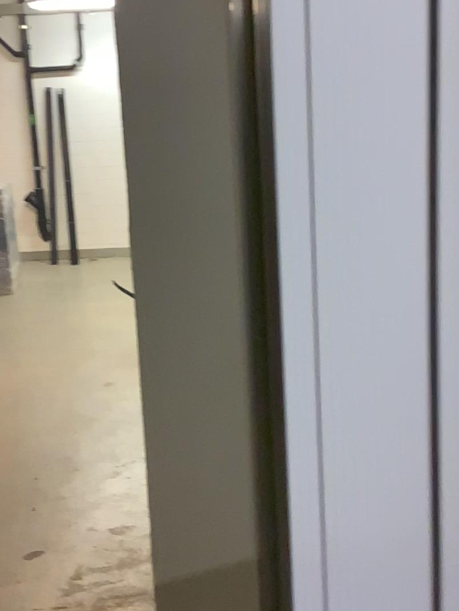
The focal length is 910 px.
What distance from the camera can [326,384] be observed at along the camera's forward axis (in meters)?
0.52

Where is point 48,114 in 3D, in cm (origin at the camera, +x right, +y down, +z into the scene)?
(-51, -54, 256)

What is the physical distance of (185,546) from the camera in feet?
4.03

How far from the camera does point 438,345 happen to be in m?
0.54

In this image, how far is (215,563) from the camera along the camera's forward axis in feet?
3.56

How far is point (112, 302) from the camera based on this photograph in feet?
8.98

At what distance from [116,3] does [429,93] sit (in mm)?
807

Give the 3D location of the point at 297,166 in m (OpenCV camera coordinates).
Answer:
(0.04, -0.07, 0.48)

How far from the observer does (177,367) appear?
115cm

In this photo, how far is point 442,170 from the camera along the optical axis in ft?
1.68

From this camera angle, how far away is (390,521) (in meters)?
0.55

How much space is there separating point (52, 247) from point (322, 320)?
2223 mm

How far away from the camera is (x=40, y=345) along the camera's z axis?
2686mm

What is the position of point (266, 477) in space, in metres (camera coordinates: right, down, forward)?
(0.02, 0.10, 0.55)

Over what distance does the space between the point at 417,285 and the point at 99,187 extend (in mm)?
2235
